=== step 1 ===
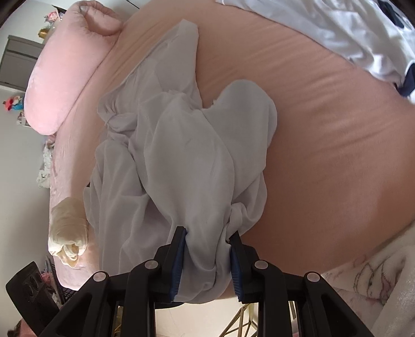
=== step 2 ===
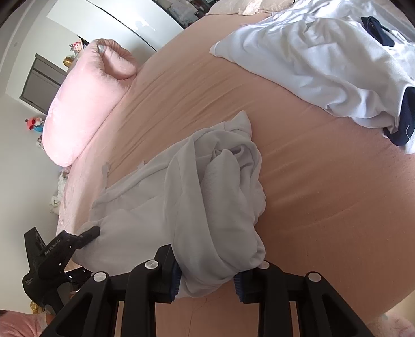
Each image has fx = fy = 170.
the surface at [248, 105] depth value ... 18.9 cm
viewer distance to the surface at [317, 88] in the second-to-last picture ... 14.0 cm
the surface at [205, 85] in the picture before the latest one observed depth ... 21.7 cm
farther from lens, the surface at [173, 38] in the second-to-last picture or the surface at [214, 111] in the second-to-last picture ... the surface at [173, 38] in the second-to-last picture
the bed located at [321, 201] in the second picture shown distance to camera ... 9.8 cm
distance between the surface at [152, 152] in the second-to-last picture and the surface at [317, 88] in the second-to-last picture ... 18.1 cm
